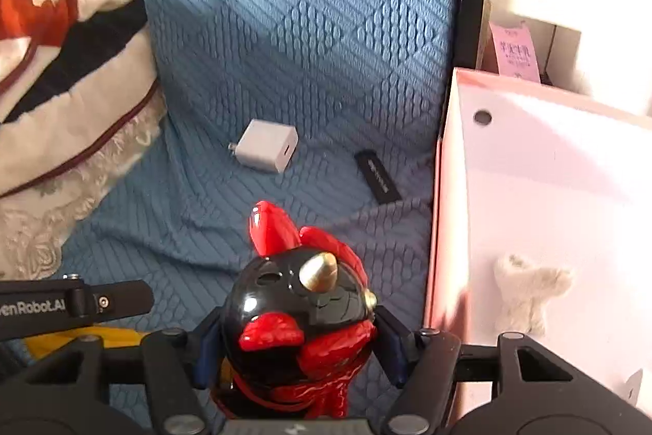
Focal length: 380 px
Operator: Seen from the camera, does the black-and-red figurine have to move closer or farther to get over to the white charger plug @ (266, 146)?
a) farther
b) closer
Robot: a
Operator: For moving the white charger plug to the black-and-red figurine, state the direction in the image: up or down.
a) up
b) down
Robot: b
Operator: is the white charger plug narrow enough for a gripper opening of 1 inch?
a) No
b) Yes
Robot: a
